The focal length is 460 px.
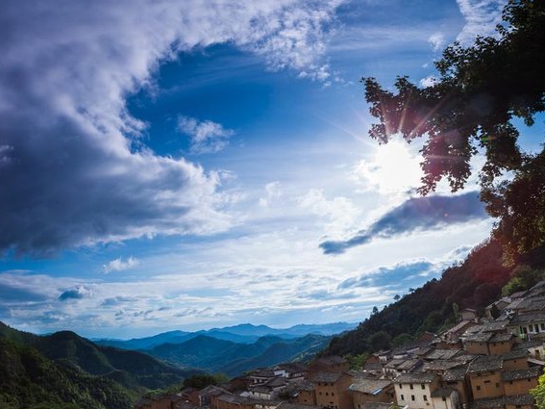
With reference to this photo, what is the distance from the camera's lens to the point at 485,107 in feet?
32.1

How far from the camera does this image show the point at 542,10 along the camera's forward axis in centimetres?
953

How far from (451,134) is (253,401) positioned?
1619 inches

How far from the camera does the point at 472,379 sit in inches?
1305

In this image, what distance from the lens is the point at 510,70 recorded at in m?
9.29

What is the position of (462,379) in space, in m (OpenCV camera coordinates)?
(14.01, 12.92, 34.06)

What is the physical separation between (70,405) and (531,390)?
43.8 m

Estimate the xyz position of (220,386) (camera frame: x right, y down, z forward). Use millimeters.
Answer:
(-6730, 23502, 58658)

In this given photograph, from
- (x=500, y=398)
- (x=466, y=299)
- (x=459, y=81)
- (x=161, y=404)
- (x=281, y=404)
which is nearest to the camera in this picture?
(x=459, y=81)

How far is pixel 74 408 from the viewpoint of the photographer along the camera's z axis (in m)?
48.8

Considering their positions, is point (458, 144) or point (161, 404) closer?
point (458, 144)

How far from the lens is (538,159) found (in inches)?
385

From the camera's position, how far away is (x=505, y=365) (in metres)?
34.0

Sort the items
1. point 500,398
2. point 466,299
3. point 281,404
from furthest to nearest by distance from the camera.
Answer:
1. point 466,299
2. point 281,404
3. point 500,398

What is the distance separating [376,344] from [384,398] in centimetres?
3581

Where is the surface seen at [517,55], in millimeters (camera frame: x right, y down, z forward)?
(4819, -2926, 9322)

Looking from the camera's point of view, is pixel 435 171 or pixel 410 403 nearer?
pixel 435 171

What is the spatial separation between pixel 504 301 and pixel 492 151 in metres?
53.6

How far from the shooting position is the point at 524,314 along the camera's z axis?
1684 inches

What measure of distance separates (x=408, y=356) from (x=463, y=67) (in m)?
44.1

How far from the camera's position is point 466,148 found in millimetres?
10183

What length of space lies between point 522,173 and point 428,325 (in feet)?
222

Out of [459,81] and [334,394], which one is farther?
[334,394]
